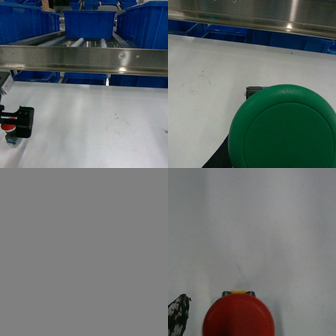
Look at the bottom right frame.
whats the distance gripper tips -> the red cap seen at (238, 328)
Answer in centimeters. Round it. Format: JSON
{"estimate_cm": 2}

